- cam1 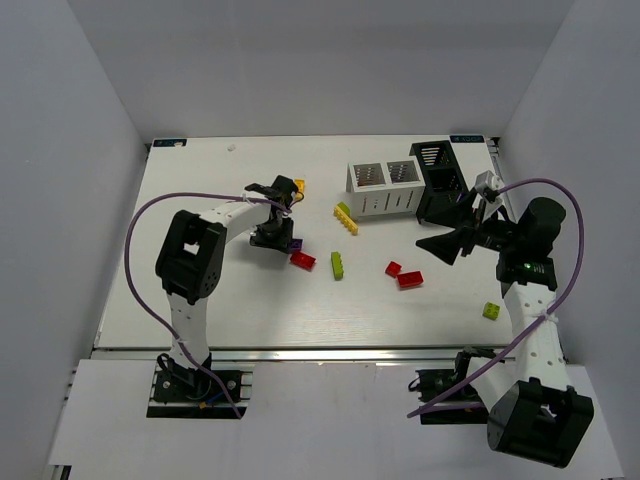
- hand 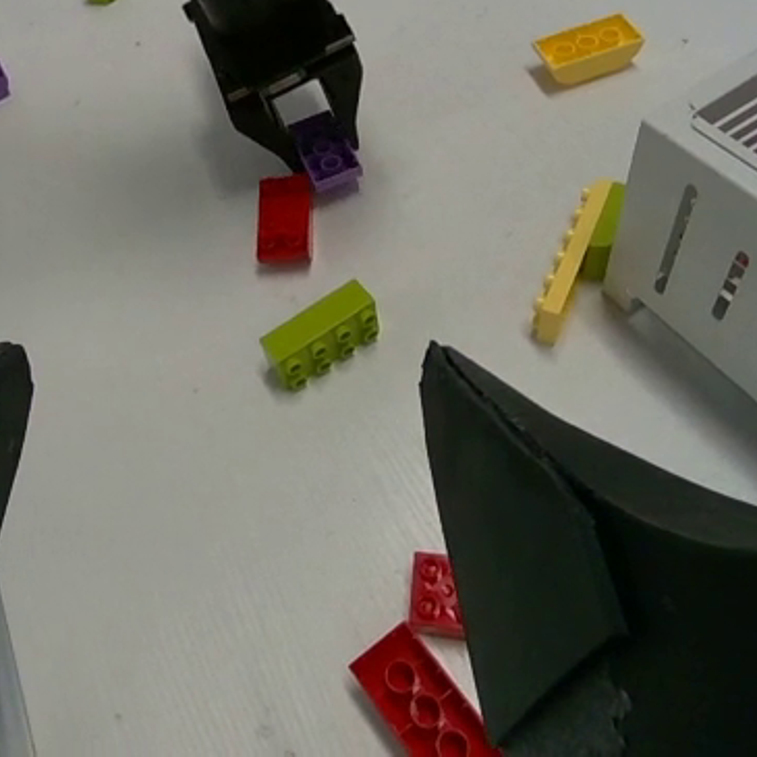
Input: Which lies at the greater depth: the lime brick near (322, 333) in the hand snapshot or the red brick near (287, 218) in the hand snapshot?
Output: red brick
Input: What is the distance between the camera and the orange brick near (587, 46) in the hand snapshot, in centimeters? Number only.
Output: 53.7
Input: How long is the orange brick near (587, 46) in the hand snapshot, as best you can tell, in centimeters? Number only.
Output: 7.1
